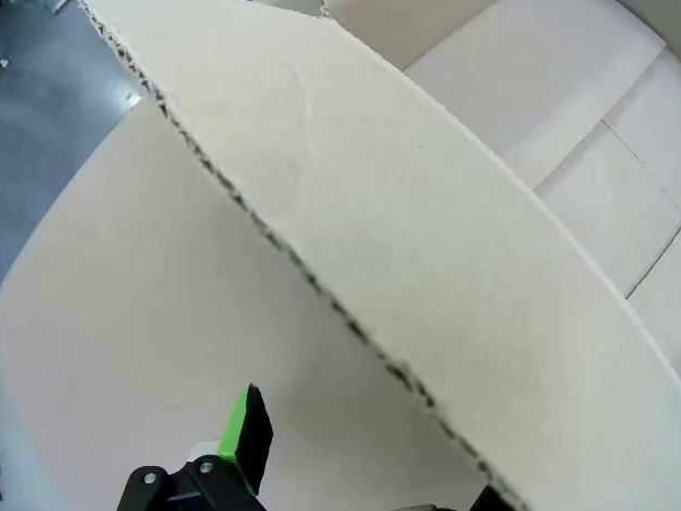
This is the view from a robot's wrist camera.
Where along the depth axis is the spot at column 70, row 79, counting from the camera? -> Approximately 162.3 cm
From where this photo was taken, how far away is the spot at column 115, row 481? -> Approximately 26.9 cm
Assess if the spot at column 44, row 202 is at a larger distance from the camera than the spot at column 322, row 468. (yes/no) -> Yes
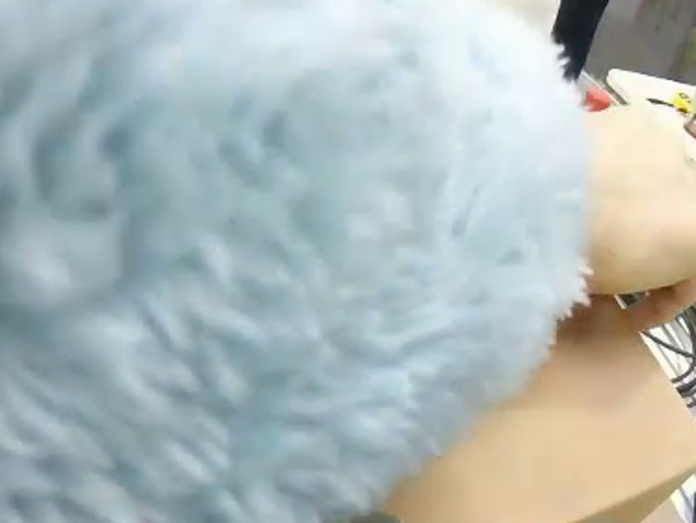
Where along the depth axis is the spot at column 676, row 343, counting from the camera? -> Approximately 66.0 cm
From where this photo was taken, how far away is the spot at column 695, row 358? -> Approximately 59.9 cm
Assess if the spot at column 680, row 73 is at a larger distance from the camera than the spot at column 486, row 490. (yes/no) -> Yes
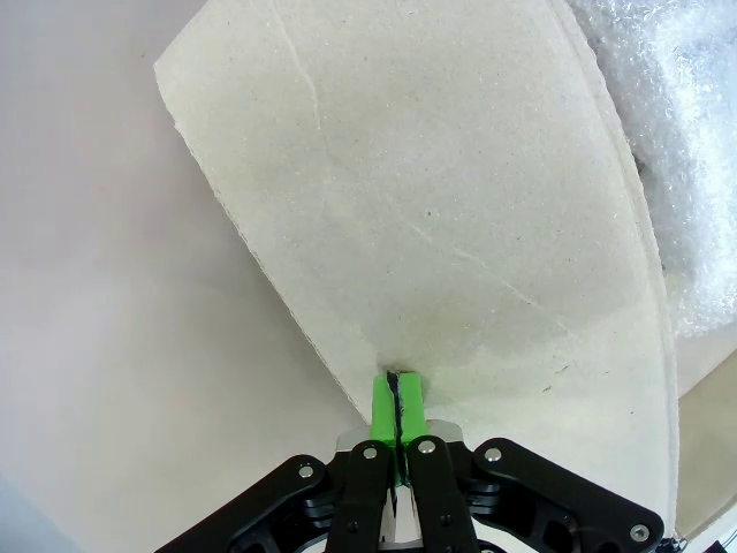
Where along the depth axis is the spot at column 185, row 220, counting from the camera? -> Approximately 19.1 cm
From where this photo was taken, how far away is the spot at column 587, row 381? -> Approximately 13.1 cm
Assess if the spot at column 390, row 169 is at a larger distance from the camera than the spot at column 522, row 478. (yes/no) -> Yes
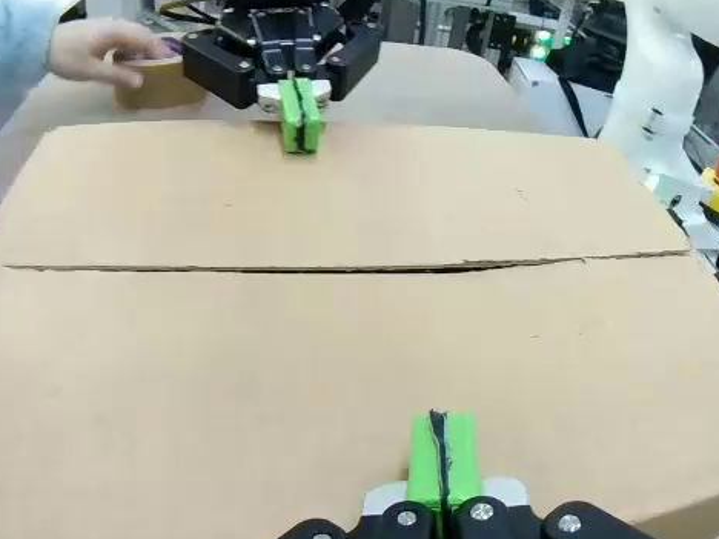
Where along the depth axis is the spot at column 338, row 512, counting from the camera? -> Approximately 14.6 cm
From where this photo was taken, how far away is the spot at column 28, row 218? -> Approximately 22.9 cm
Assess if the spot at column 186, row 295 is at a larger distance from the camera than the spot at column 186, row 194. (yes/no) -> No
